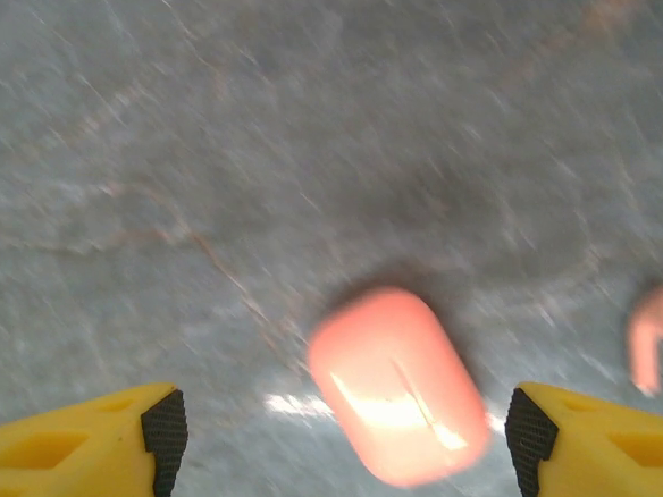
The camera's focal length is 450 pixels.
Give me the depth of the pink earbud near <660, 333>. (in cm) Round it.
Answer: 12 cm
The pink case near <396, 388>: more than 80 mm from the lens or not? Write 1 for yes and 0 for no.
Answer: 1
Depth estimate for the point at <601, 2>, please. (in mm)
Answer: 123 mm
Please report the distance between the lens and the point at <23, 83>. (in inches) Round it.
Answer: 7 in
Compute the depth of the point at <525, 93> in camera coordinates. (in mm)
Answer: 131 mm
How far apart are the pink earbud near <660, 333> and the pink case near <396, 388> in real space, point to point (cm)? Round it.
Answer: 8 cm
